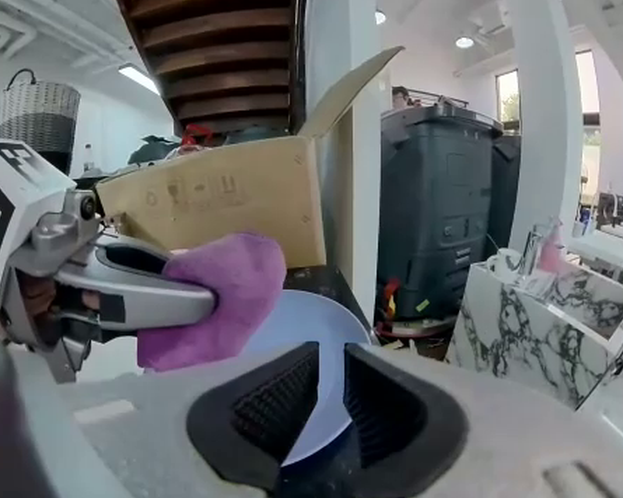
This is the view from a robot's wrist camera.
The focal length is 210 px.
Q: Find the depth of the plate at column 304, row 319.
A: ~291 mm
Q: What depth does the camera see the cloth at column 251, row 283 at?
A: ~155 mm
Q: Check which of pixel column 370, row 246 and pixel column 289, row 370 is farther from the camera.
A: Pixel column 370, row 246
